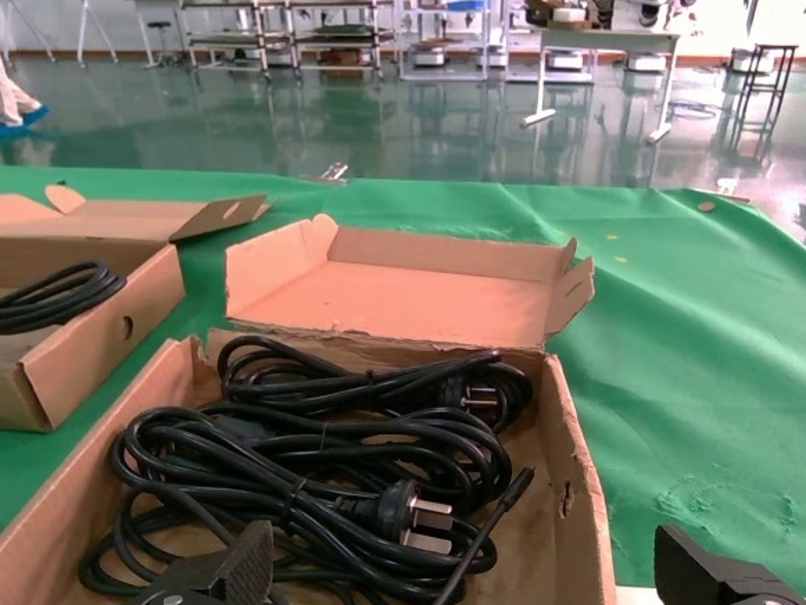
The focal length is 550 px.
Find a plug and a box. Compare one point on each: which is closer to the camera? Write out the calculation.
Plug: pixel (396, 512), depth: about 24.8 cm
Box: pixel (53, 367), depth: about 34.0 cm
Comparison: 24.8 < 34.0
Answer: plug
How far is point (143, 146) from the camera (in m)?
3.362
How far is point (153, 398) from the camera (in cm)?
31.6
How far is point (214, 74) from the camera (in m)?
5.111
